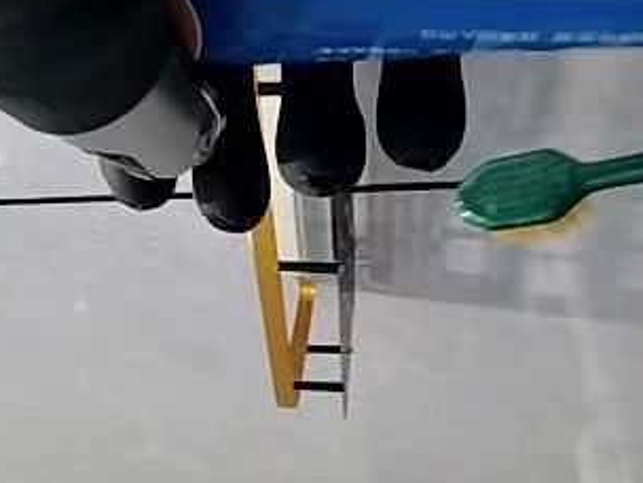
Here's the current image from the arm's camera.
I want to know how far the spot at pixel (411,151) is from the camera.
The spot at pixel (411,151) sits about 14.0 centimeters away.
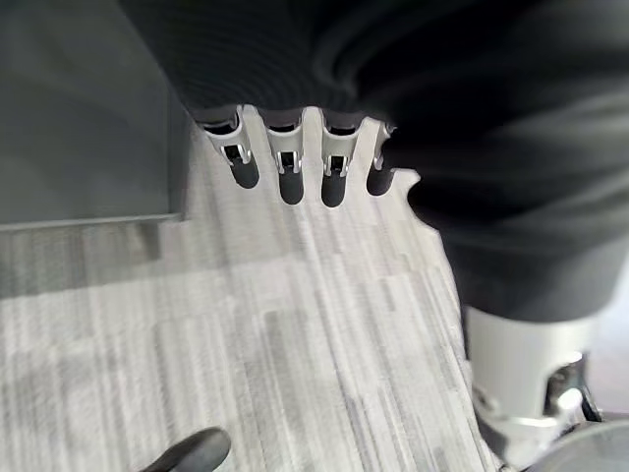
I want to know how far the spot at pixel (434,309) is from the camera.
The spot at pixel (434,309) sits about 85.7 centimeters away.
